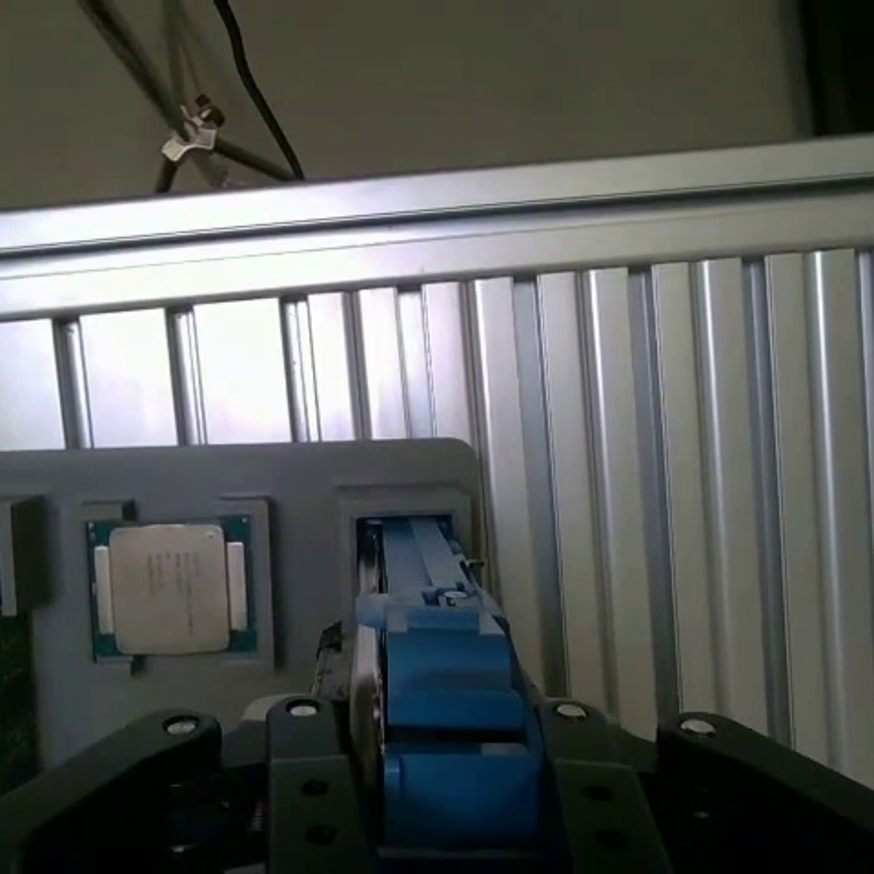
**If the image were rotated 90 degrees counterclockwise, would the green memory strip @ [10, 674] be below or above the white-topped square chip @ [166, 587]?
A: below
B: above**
A

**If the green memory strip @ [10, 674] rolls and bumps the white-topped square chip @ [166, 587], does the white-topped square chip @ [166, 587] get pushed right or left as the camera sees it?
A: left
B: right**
B

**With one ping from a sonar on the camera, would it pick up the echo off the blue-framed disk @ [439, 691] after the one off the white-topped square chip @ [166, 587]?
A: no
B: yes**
A

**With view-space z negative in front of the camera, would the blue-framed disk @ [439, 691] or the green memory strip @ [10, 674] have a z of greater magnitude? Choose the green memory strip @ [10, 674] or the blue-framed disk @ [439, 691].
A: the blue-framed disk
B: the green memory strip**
B

